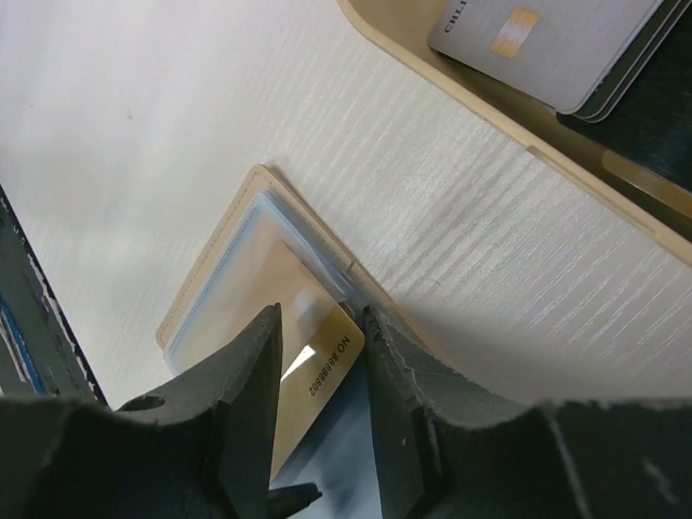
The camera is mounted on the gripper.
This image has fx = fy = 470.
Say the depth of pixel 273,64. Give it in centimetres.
18.1 centimetres
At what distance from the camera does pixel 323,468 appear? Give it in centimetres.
15.8 centimetres
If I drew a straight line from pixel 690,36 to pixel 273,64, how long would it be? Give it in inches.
5.3 inches
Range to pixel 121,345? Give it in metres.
0.253 metres
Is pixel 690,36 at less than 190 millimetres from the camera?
Yep
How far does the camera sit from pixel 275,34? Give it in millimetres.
181 millimetres
